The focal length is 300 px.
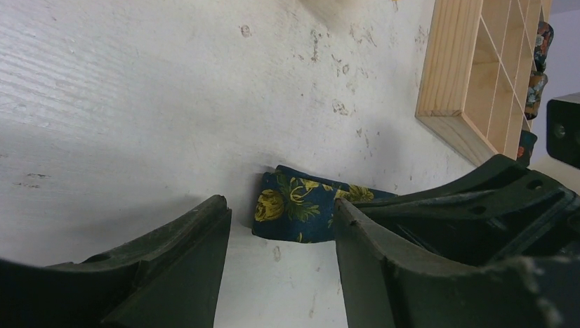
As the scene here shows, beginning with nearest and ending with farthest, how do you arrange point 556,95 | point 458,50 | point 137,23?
point 137,23 → point 458,50 → point 556,95

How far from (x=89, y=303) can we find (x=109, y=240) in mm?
99

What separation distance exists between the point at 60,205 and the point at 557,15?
1.027m

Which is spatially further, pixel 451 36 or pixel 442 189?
pixel 451 36

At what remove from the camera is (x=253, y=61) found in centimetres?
18.4

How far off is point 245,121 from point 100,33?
8.3cm

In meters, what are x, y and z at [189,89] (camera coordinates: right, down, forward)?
(-0.052, -0.038, 0.157)

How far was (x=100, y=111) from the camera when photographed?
0.130 meters

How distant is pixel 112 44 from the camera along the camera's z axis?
131mm

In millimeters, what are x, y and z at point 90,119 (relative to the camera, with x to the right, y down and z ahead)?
(-84, -19, 127)

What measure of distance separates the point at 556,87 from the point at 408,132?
0.621 meters

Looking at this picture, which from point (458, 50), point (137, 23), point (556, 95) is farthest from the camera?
point (556, 95)

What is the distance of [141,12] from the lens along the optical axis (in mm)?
138

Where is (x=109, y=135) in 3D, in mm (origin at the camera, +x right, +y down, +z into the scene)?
(-79, -13, 133)

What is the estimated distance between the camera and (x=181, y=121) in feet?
0.510

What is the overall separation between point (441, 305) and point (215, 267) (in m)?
0.094

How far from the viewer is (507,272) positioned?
0.033m

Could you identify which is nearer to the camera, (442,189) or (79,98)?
(79,98)

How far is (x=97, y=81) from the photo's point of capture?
128 millimetres

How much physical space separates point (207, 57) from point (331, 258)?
184mm

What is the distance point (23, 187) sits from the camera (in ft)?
0.375

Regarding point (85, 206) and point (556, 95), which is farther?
point (556, 95)

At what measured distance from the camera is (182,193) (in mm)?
160
